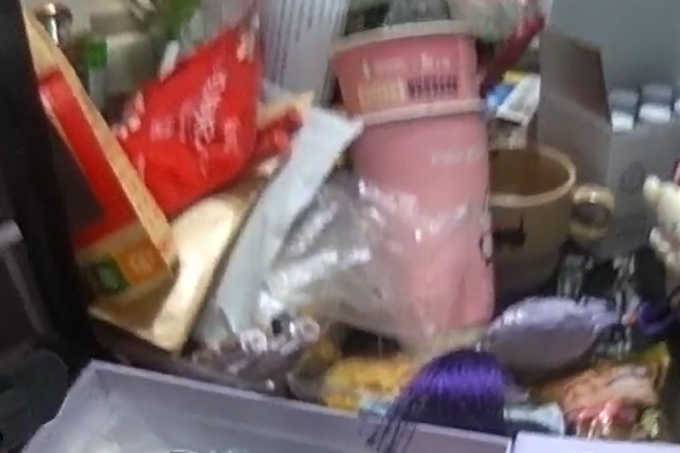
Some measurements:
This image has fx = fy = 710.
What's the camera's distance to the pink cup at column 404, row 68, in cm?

Approx. 36.2 centimetres.

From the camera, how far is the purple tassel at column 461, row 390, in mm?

Approx. 310 millimetres.

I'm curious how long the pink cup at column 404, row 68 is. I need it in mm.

Approx. 76 millimetres.

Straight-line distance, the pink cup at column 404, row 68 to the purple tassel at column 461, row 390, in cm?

Approx. 17.0 centimetres.

